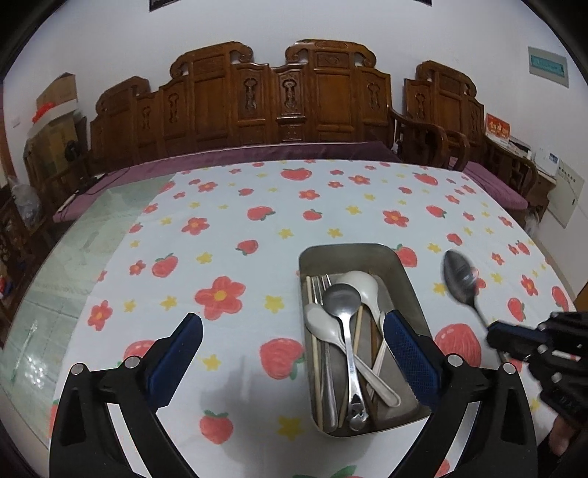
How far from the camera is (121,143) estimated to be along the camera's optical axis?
42.81 inches

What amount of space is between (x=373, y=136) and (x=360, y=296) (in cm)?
120.6

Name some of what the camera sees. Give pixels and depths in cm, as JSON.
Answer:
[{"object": "carved wooden bench", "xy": [294, 99], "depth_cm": 105.2}, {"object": "strawberry-print tablecloth", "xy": [221, 228], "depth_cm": 39.3}, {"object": "steel spoon", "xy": [346, 324], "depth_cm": 22.1}, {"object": "white fork", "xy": [380, 353], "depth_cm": 20.7}, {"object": "metal tray", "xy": [401, 274], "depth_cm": 24.2}]

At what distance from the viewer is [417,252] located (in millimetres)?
335

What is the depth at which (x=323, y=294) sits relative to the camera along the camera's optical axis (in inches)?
10.00

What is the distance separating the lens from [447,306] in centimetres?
25.3

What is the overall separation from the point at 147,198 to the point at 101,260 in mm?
244

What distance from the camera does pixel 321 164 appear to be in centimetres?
60.9

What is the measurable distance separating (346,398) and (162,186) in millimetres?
666

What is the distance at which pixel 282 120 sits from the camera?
1.11 m

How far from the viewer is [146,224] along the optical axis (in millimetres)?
419

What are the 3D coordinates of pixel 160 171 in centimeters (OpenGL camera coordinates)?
(-69.2, 40.7, -97.3)

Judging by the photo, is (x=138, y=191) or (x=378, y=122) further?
(x=378, y=122)

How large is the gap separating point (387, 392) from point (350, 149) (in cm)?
110.5

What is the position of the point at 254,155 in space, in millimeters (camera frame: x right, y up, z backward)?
(-185, 453, -1004)

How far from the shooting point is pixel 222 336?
240 mm

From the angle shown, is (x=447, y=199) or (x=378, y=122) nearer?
(x=447, y=199)

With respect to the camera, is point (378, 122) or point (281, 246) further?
point (378, 122)
